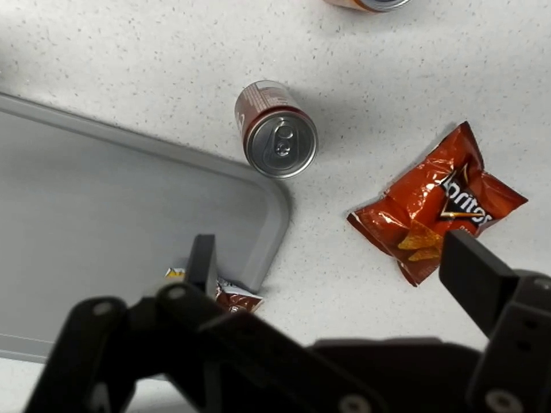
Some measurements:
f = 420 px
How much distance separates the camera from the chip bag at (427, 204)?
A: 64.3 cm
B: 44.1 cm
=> B
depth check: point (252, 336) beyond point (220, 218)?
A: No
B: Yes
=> A
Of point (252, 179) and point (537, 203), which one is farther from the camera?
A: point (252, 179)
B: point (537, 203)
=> B
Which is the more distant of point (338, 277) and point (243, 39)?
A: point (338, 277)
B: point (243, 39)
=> A
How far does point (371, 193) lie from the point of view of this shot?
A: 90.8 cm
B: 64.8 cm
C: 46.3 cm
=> C
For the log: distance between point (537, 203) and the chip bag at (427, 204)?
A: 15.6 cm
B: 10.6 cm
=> A
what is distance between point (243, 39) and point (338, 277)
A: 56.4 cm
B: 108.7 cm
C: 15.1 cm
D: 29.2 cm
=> D
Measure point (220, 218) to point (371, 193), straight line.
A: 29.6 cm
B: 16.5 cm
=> B
